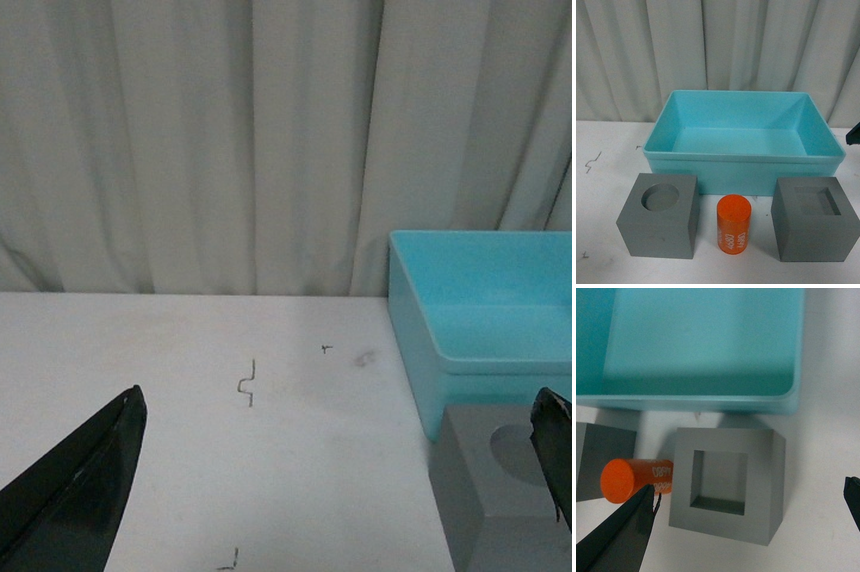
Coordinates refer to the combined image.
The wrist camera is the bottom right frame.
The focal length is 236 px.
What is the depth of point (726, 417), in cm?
29.1
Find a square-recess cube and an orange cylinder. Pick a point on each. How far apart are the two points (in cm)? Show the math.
Square-recess cube: at (727, 519), depth ≈ 18.8 cm
Orange cylinder: at (633, 478), depth ≈ 23.4 cm
Difference across the image ≈ 9.5 cm
Depth difference = 23.4 - 18.8 = 4.6 cm
Distance = √(difference across the image² + depth difference²) = √(9.5² + 4.6²) = 10.6 cm
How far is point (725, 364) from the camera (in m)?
0.30
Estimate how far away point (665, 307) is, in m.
0.35
